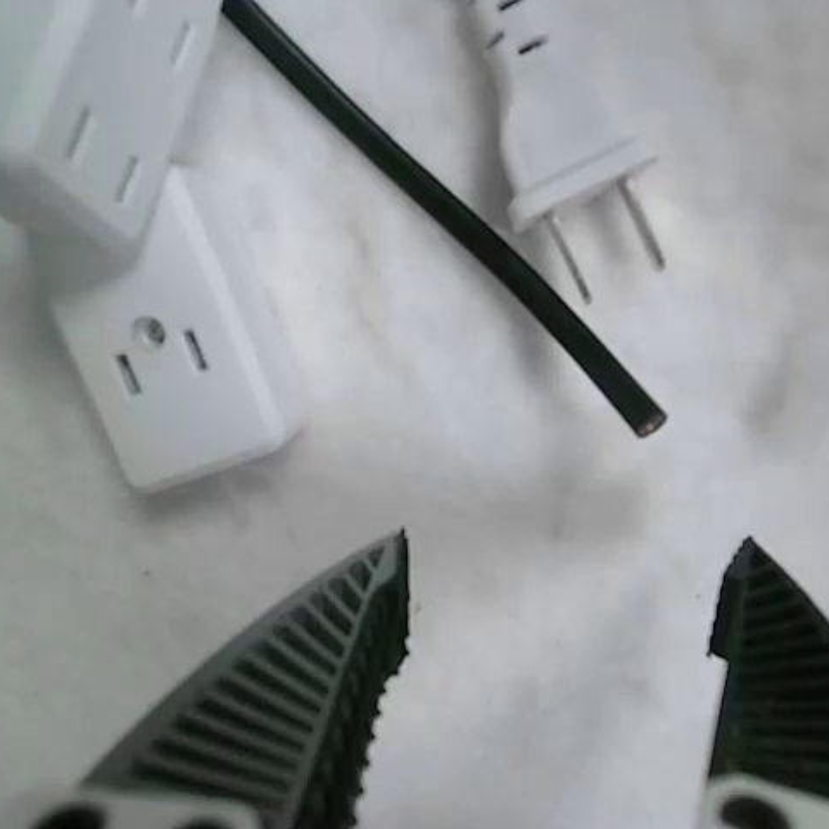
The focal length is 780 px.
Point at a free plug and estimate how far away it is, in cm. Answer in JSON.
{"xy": [565, 121], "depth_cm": 12.1}
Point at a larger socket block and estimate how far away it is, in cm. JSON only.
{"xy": [47, 85], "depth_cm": 9.2}
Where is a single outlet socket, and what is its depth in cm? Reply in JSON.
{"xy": [175, 356], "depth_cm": 12.5}
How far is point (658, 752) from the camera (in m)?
0.148
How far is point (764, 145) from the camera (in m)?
0.126
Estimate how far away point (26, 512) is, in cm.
15.8
